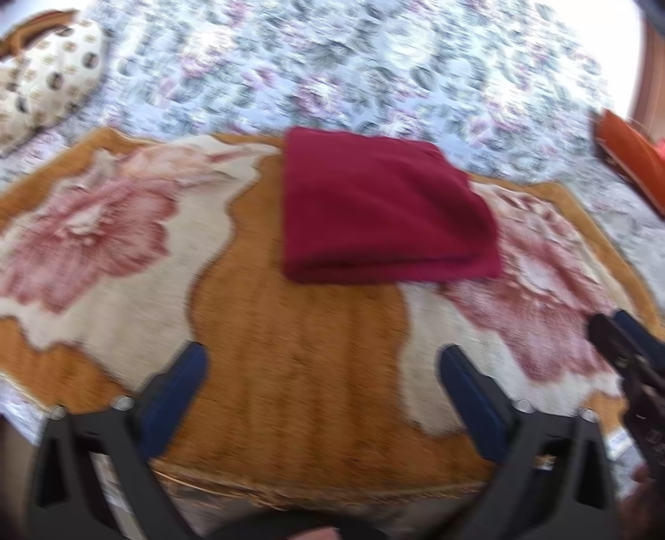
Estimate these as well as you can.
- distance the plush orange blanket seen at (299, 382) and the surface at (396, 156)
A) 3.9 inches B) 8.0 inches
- B)
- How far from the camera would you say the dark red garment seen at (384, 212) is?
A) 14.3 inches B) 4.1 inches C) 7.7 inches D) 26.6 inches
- C)
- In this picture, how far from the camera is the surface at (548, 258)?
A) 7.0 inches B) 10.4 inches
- B)
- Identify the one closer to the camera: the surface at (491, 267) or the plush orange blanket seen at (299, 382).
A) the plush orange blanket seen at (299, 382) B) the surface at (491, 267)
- A)
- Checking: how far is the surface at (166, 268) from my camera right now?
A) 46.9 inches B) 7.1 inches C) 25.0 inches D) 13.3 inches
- B)
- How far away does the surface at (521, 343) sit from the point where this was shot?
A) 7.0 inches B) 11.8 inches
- A)
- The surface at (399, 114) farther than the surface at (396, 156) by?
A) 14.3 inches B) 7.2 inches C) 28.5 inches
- B)
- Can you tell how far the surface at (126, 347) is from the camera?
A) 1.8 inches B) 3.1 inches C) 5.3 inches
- C)
